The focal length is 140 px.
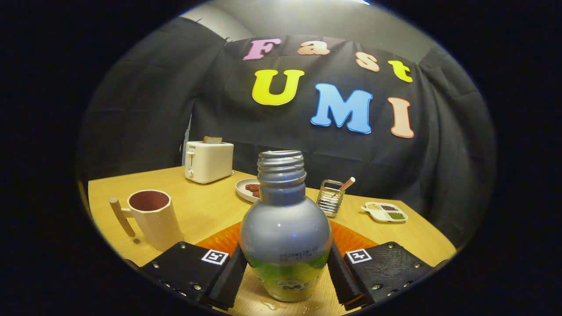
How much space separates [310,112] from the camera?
689 millimetres

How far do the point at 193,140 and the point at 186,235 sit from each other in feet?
3.049

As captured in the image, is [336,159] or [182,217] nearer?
[182,217]

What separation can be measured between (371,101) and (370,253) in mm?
819

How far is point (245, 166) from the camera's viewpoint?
2.626 feet

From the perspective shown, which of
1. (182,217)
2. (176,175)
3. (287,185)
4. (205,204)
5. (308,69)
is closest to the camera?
(287,185)

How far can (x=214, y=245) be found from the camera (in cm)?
8.2

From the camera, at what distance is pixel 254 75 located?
2.446ft

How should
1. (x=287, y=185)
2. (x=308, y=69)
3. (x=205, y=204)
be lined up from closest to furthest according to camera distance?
(x=287, y=185) → (x=205, y=204) → (x=308, y=69)

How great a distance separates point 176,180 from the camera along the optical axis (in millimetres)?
424

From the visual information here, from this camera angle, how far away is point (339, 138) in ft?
2.186

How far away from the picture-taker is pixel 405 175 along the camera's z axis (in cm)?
58.5

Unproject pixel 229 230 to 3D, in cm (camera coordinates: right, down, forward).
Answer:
(-4.9, 6.8, 10.8)

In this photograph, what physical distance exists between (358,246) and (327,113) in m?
0.712

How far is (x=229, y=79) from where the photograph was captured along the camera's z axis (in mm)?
792

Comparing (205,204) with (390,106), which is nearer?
(205,204)

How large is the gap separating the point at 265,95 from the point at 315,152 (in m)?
0.467

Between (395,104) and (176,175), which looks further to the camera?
(395,104)

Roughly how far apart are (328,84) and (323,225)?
31.99 inches

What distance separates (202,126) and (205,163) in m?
0.588

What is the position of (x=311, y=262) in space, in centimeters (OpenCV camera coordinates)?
(1.7, 7.4, 7.2)

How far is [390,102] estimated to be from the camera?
22.64 inches

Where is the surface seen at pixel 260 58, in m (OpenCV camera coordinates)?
(-0.171, -0.850, 0.738)
